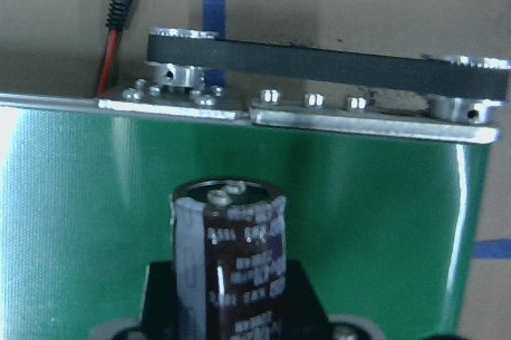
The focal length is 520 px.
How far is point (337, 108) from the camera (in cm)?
17.4
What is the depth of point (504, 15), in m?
0.224
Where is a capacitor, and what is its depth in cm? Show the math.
Pixel: (229, 221)
Edge pixels: (175, 273), (283, 273)
Apparent size = 283 - 175 = 108 px
Physical size ~ 2.7 cm
Distance = focal length * physical size / apparent size = 520 * 2.7 / 108 = 13.0 cm
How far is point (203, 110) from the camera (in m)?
0.170
